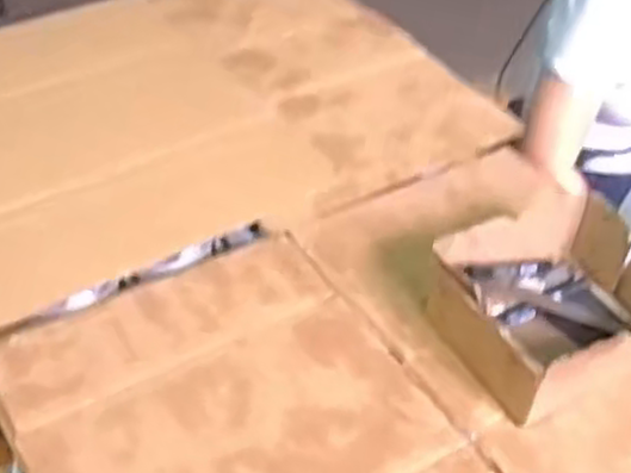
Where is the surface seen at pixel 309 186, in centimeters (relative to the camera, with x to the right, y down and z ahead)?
(-0.6, -5.5, 96.9)

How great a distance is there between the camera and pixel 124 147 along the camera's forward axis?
100.4cm

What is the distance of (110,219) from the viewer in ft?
3.036

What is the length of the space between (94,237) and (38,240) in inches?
2.06

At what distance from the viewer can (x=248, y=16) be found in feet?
3.951

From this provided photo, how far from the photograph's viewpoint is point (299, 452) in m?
0.726

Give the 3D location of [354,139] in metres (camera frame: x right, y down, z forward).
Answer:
(0.046, -0.112, 1.016)

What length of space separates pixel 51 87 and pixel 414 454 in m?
0.641

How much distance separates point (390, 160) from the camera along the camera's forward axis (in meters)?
1.000

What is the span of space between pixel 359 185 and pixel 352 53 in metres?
0.251

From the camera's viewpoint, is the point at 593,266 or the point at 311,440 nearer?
the point at 311,440

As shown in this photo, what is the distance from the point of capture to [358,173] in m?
0.983

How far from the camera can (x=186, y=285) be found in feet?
2.844

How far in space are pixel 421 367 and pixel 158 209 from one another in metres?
0.332

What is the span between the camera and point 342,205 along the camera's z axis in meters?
0.951

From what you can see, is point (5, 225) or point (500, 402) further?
point (5, 225)

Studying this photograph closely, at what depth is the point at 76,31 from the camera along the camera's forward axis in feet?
3.901

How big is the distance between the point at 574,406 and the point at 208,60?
2.093 feet

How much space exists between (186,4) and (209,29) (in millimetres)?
72

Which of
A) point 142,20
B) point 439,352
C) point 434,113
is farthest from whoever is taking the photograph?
point 142,20

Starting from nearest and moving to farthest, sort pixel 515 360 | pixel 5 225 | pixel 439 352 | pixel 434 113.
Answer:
pixel 515 360, pixel 439 352, pixel 5 225, pixel 434 113

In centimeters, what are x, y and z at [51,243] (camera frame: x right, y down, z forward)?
(-25.8, 0.7, 89.1)
